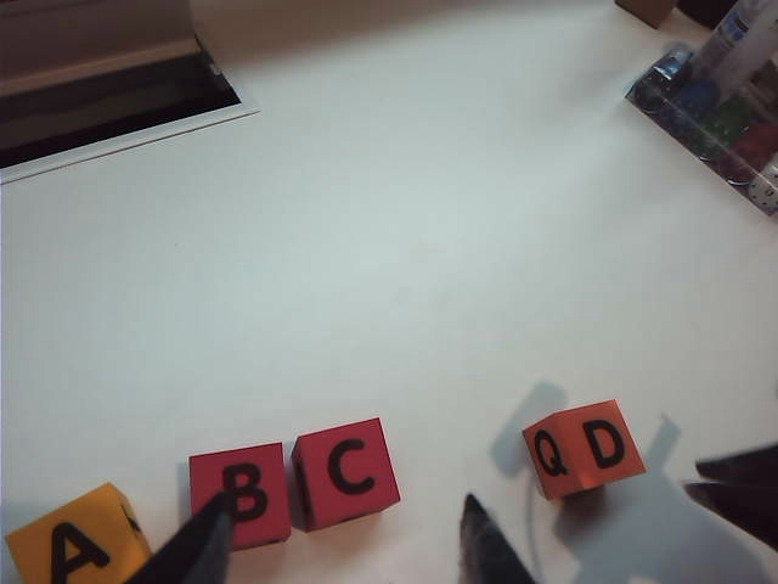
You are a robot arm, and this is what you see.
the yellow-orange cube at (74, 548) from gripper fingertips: 10 inches.
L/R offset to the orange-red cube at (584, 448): Right: 5 inches.
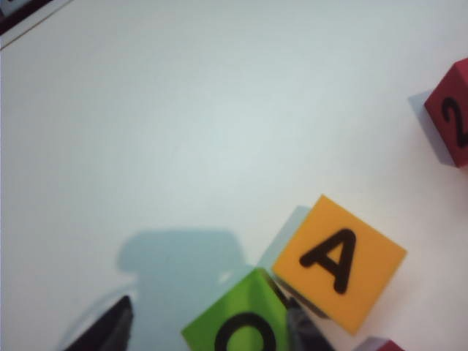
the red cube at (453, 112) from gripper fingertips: 8 inches.
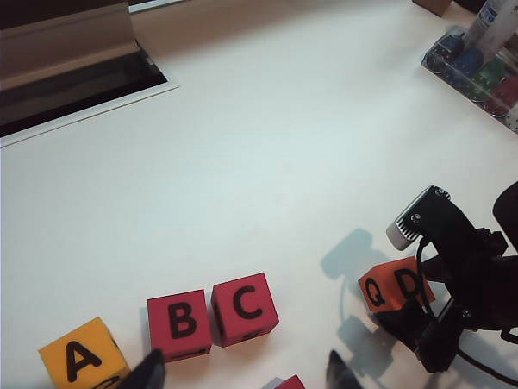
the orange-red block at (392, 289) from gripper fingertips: 13 inches.
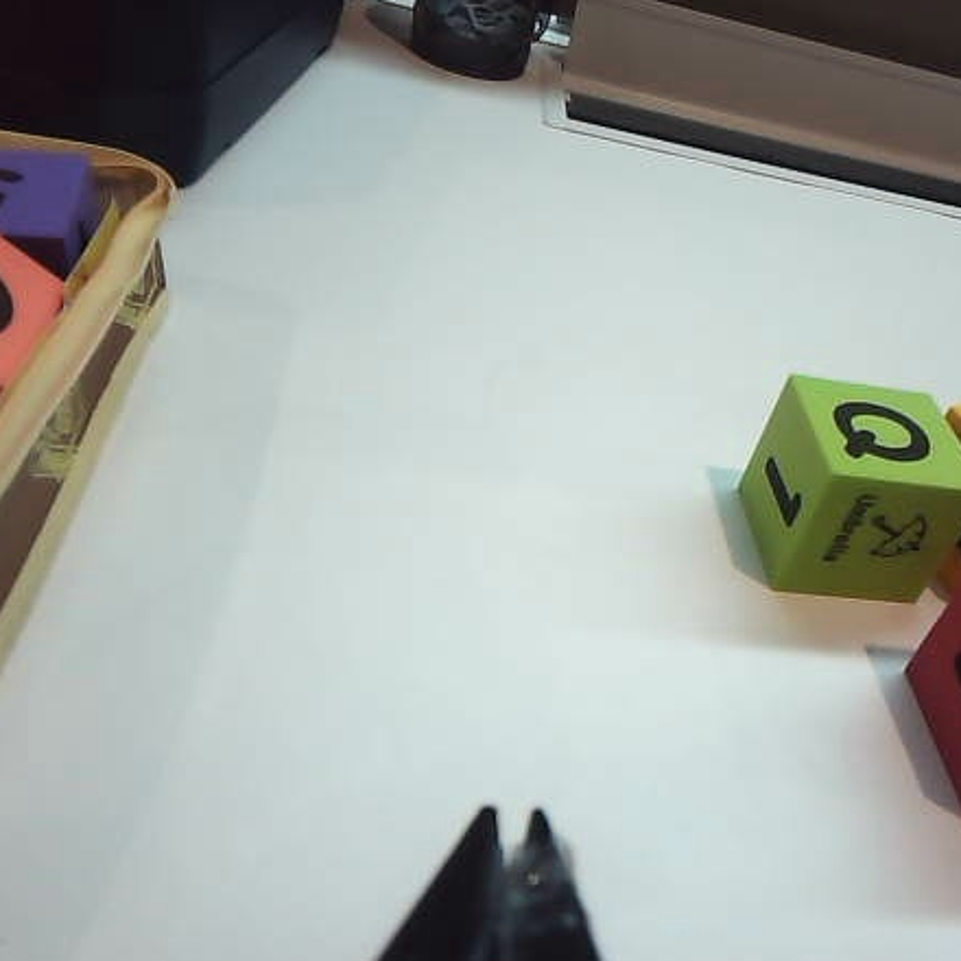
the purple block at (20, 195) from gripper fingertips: 11 inches.
